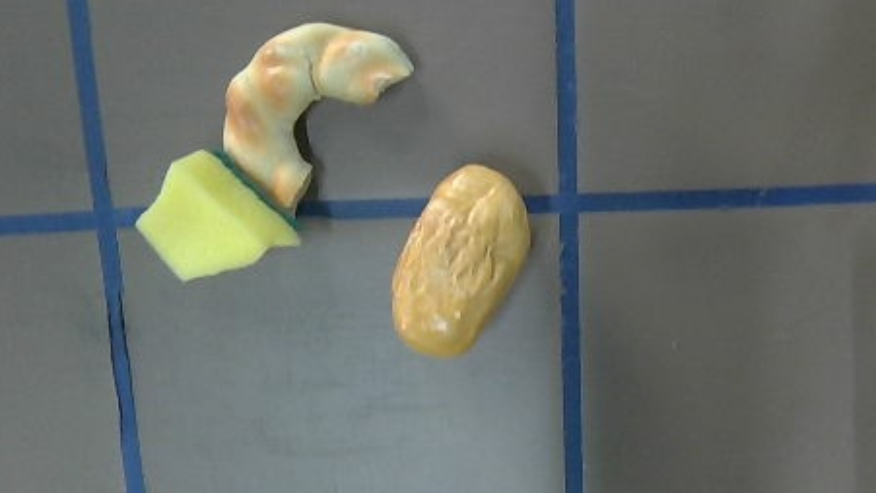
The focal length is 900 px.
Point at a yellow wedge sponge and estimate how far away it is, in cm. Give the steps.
Pixel: (206, 224)
Endpoints: (174, 271), (250, 187)
Apparent span = sqrt((250 - 174)^2 + (271 - 187)^2) = 113 px
Actual span ≈ 5.7 cm
Depth = focal length * actual span / apparent span = 900 * 5.7 / 113 = 45.4 cm
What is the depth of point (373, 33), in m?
0.432
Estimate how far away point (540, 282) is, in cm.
46.6
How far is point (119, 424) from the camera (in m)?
0.477
